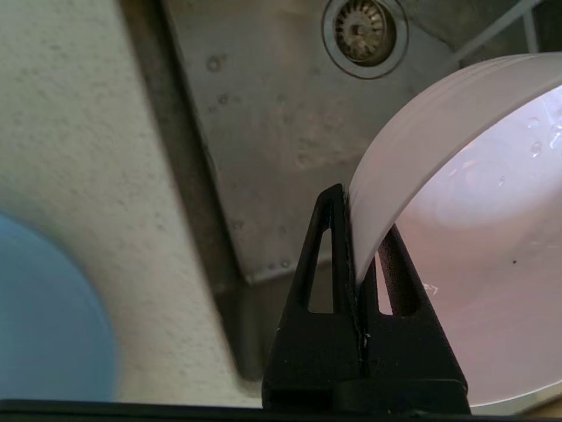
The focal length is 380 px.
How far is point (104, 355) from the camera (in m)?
0.230
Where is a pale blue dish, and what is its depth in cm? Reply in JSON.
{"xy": [24, 340], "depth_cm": 22.3}
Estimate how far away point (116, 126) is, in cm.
23.8
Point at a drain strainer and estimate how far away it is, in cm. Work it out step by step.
Pixel: (366, 31)
Endpoints: (324, 39), (407, 39)
Size in the image = 407 - 324 = 83 px
Actual size: about 11.2 cm
Depth = focal length * actual size / size in the image = 380 * 11.2 / 83 = 51.3 cm
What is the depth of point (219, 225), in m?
0.450
